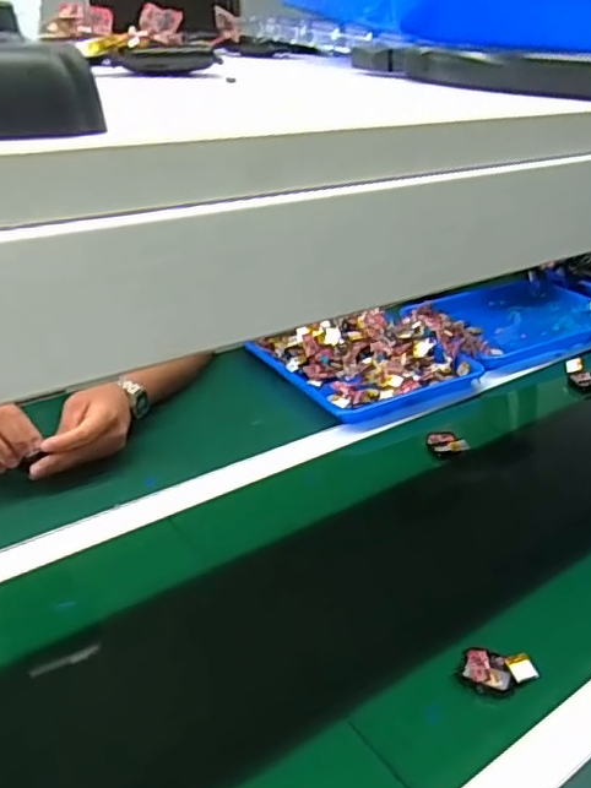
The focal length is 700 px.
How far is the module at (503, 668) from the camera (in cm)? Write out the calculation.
Endpoints: (459, 666), (539, 676)
True span ≈ 6.5 cm
Apparent span = √((539 − 459)² + (676 − 666)²) = 81 px
Depth = focal length × true span / apparent span = 700 × 6.5 / 81 = 56.2 cm
